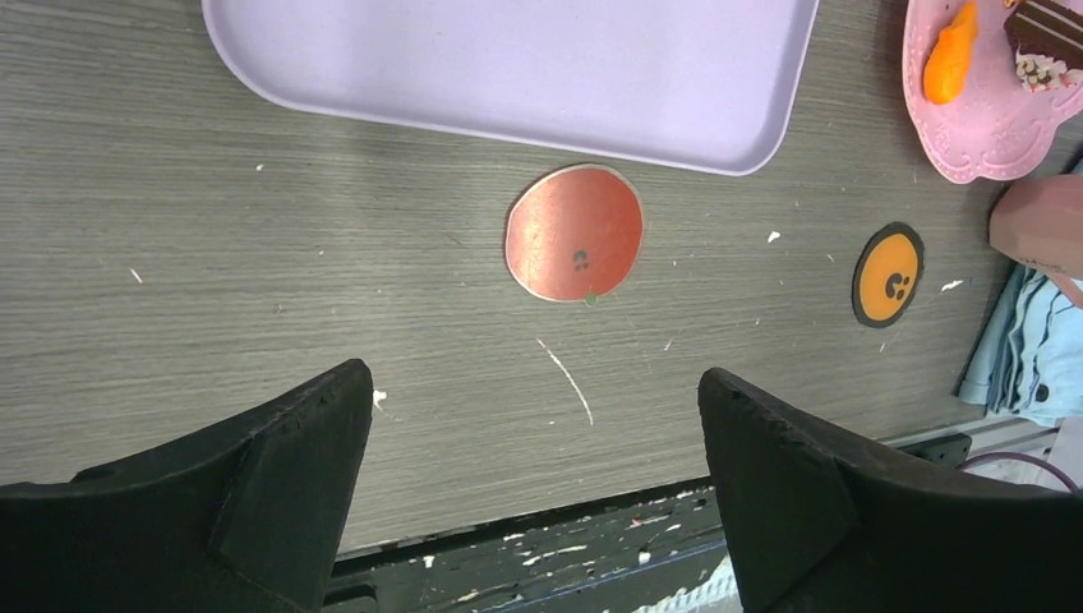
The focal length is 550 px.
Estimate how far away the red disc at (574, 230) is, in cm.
31.6
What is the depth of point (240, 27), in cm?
22.0
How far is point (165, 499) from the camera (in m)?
0.067
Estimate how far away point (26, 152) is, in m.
0.207
